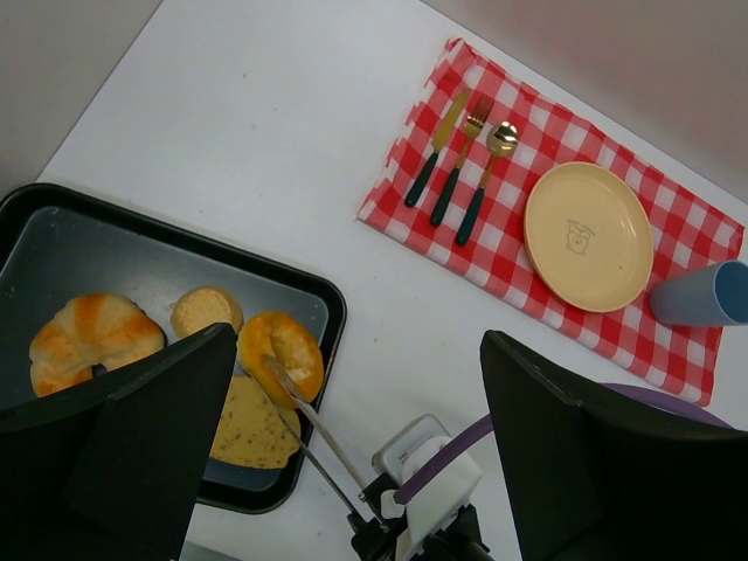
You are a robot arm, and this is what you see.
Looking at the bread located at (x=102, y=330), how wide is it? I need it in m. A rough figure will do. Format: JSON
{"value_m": 0.06}
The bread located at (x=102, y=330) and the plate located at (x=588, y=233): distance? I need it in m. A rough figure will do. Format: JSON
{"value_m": 0.57}
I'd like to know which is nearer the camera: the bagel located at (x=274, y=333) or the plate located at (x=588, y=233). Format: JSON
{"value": "bagel"}
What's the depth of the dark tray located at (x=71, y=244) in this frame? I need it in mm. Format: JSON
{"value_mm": 445}
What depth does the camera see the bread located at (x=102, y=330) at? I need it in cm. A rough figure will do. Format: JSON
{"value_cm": 40}
